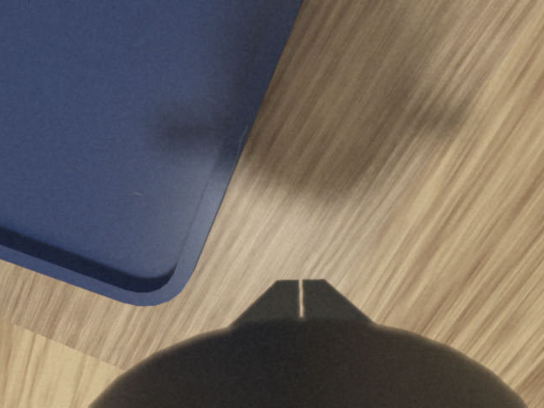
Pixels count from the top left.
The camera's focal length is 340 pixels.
* **estimated depth of the tray at (97, 131):** 14 centimeters.
* **real distance the spot at (346, 29) to the tray at (97, 131):** 10 centimeters.
* **the spot at (341, 134) observed depth:** 14 centimeters.
* **the spot at (346, 29) depth estimate:** 12 centimeters.
